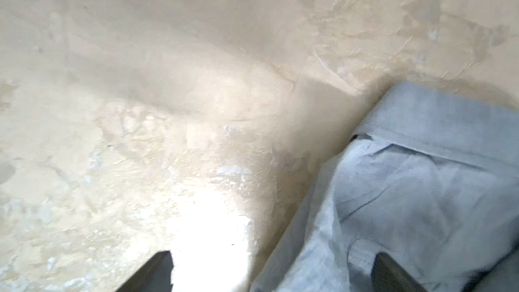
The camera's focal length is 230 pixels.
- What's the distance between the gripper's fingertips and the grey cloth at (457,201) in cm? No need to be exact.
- 15 cm
